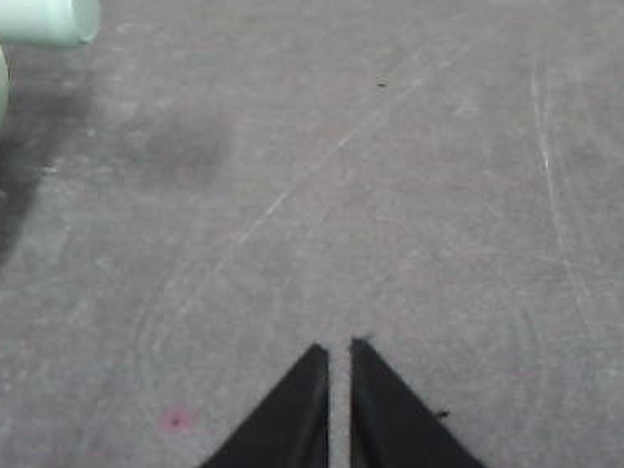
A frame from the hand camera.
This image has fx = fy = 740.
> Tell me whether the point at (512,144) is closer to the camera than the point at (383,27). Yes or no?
Yes.
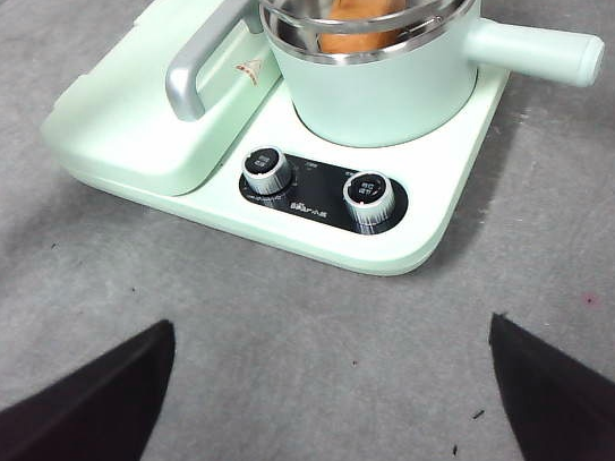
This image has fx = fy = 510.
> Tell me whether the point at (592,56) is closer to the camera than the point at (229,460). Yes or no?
Yes.
